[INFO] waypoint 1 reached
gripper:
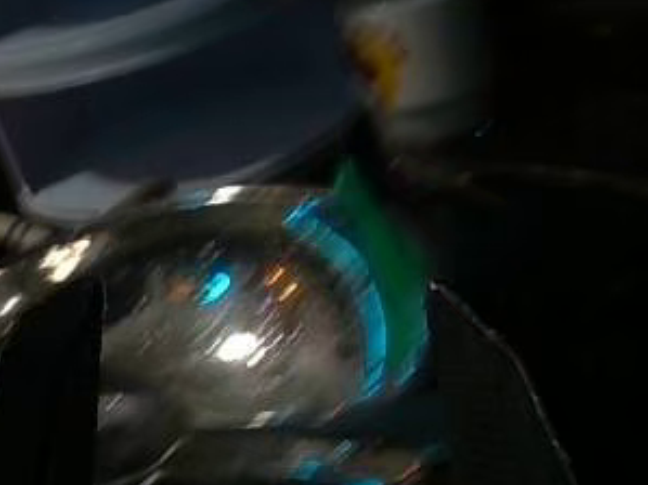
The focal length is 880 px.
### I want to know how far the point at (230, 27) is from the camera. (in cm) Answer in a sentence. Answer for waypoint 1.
I'd estimate 44.4 cm.

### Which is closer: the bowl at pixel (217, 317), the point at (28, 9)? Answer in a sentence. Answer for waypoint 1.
Pretty sure it's the bowl at pixel (217, 317).

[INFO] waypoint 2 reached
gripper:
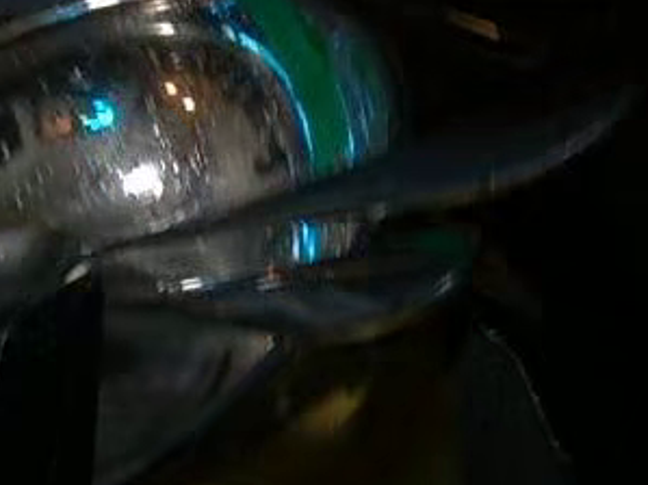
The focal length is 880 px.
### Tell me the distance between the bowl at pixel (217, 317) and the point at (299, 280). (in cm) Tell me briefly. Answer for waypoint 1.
Approximately 2.7 cm.

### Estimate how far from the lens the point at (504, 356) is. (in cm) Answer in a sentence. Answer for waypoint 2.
It's roughly 9.1 cm from the lens.

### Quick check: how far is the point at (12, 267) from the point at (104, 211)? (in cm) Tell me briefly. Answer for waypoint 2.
Approximately 2.5 cm.

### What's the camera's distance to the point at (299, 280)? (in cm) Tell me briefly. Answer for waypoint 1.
25.1 cm or so.

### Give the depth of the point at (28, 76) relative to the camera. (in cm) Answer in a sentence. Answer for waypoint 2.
It's 21.8 cm away.

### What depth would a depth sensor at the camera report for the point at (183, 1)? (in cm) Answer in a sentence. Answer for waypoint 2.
I'd estimate 21.5 cm.

